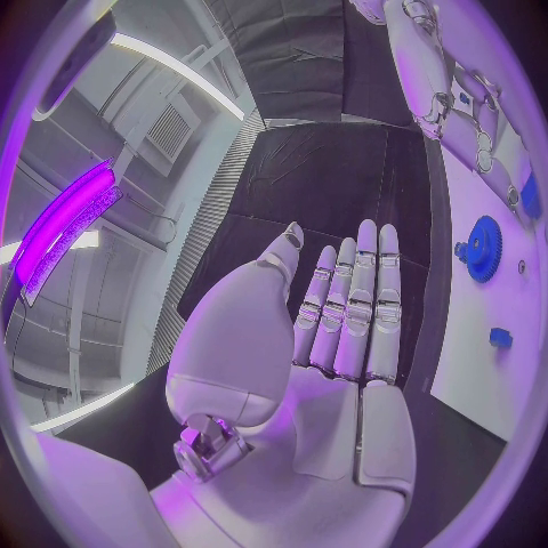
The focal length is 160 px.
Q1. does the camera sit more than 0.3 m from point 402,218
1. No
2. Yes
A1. 2

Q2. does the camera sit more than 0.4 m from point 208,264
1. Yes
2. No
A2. 1

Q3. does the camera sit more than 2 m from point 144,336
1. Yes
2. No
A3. 2

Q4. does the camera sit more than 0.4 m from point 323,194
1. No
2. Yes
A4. 2

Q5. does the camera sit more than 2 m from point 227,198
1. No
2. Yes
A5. 1

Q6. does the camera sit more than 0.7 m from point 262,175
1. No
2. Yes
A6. 2

